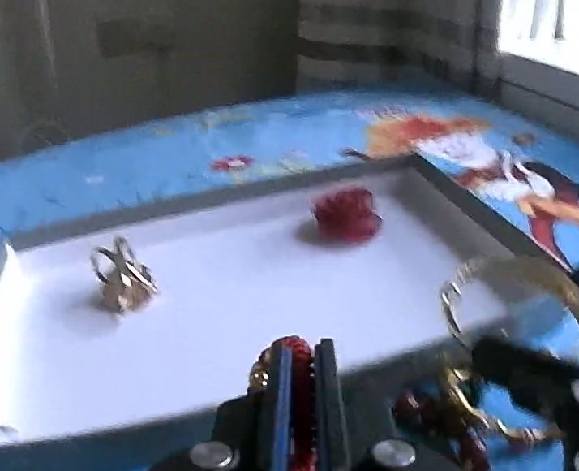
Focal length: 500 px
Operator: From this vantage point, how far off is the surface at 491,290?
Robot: Approximately 26.7 cm.
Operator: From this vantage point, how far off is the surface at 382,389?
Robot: Approximately 20.0 cm.
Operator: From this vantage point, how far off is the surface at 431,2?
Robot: Approximately 67.7 cm.
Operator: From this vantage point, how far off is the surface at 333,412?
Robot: Approximately 9.3 cm.
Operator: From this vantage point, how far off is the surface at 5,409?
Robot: Approximately 20.5 cm.
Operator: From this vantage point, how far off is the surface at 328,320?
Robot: Approximately 25.6 cm.
